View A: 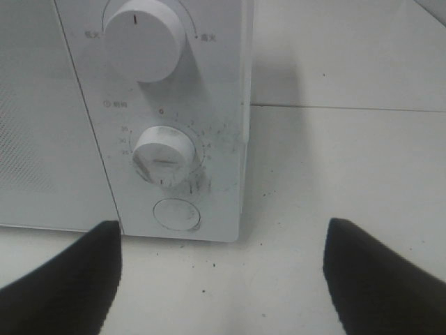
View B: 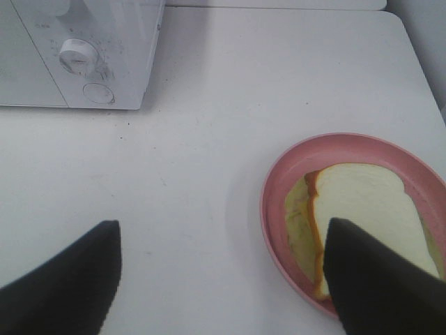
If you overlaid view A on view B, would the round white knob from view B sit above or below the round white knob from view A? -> Above.
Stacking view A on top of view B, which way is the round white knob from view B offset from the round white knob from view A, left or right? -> Left.
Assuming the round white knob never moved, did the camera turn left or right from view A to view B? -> Right.
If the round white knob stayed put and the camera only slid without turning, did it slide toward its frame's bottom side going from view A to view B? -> Yes.
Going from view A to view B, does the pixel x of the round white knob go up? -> No.
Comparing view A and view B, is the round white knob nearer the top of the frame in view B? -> Yes.
